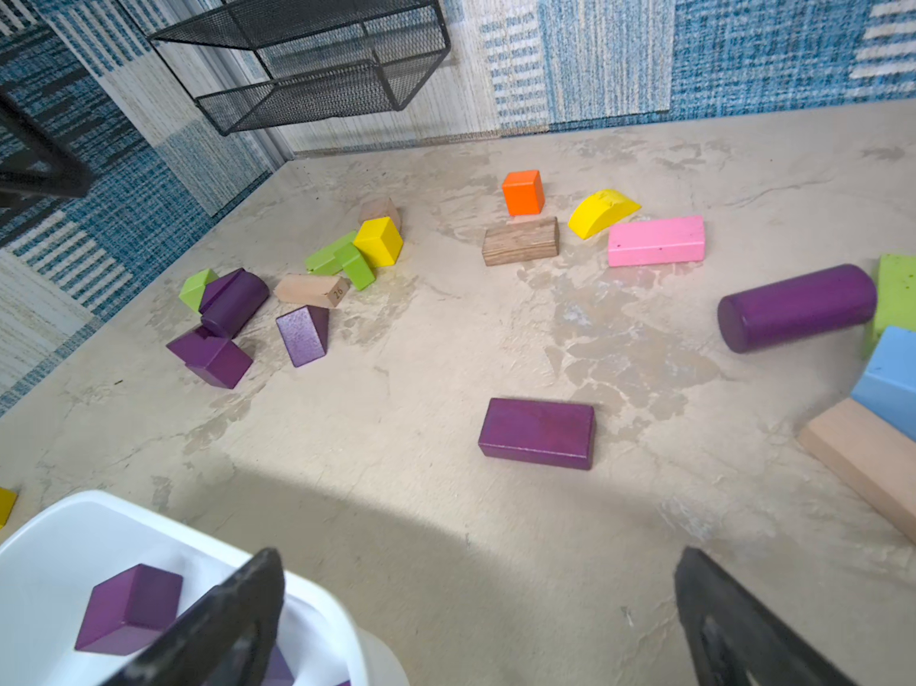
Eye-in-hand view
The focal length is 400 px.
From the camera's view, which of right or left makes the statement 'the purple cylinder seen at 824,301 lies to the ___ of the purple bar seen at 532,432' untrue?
left
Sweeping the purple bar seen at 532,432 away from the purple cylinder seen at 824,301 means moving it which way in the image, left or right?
left
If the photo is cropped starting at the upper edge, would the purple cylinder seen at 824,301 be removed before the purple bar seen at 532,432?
yes
